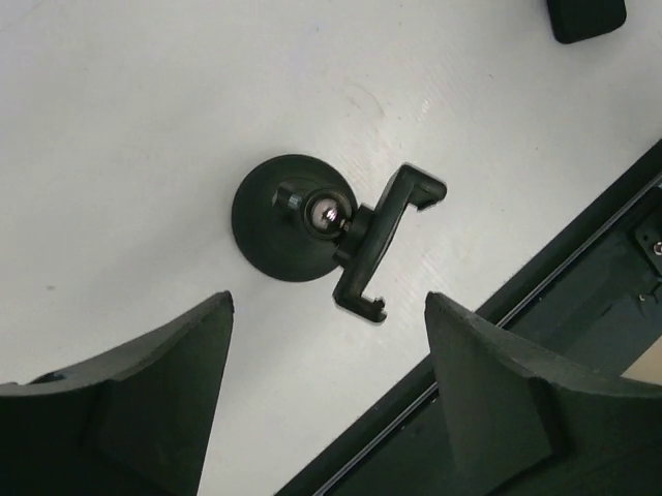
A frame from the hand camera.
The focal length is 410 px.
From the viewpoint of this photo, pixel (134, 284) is 35 cm away.
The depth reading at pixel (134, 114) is 34 cm.
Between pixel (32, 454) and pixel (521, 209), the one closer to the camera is pixel (32, 454).
